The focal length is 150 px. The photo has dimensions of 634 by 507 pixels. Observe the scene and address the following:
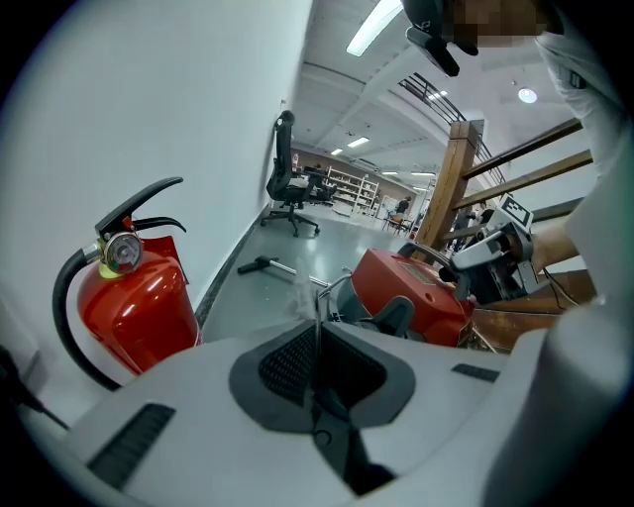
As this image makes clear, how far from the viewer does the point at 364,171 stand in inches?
193.94

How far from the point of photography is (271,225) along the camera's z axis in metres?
1.61

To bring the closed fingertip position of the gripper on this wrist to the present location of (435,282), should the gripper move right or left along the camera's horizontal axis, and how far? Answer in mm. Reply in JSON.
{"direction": "right", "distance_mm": 178}

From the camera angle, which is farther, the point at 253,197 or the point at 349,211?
the point at 349,211

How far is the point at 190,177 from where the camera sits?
28.2 cm

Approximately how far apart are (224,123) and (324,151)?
5510 millimetres

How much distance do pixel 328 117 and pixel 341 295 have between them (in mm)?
4727

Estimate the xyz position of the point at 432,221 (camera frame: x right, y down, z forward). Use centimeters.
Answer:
(77.6, -19.5, 83.3)

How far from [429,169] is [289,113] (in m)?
5.40

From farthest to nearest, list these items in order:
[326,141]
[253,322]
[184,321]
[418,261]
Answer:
[326,141], [253,322], [418,261], [184,321]

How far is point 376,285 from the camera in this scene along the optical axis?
18.9 cm

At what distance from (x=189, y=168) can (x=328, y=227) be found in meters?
1.99

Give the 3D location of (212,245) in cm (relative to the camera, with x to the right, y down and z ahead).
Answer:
(-39.5, -2.1, 50.5)

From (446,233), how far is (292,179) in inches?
52.73

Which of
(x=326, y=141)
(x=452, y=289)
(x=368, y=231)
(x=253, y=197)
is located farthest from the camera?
(x=326, y=141)

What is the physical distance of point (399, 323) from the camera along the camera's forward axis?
127 millimetres

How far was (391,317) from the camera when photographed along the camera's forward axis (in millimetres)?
134

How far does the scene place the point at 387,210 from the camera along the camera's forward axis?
4.79 m

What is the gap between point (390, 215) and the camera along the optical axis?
4.74 meters

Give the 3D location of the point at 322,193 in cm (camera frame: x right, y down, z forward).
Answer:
(6.8, -56.7, 142.2)

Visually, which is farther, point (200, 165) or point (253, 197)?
point (253, 197)

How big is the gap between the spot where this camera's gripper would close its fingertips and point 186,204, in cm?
41.6

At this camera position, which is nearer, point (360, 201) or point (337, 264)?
point (337, 264)

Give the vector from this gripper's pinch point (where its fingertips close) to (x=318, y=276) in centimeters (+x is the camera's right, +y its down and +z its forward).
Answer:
(1.0, 11.3, 82.4)

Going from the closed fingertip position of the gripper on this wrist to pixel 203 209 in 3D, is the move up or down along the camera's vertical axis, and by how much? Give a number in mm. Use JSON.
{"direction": "up", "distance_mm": 182}

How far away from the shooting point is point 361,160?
469.5cm

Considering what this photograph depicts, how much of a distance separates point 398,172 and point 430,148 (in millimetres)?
1611
